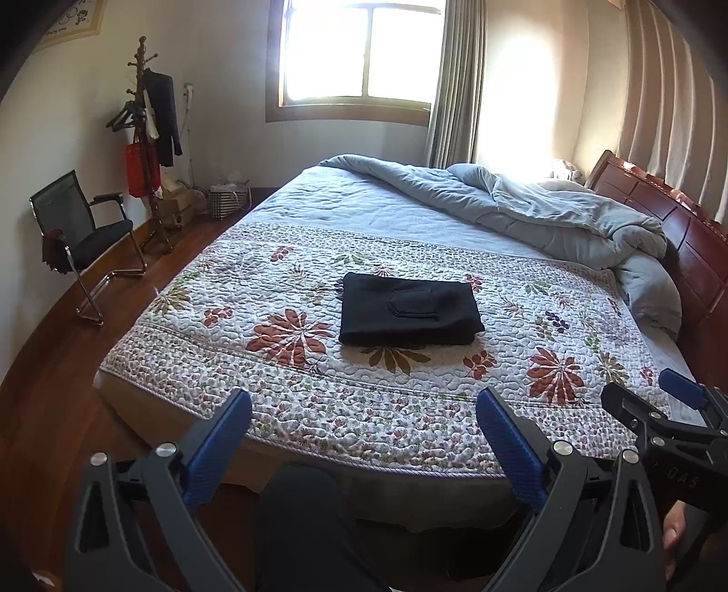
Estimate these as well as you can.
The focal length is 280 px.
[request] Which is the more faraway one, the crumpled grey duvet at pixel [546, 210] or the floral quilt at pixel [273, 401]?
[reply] The crumpled grey duvet
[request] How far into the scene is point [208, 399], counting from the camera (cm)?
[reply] 44.2cm
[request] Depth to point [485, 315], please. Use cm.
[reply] 67.7cm
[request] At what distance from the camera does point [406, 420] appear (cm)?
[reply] 46.0cm
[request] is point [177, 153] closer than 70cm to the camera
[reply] No
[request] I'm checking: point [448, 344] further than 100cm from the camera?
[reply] No
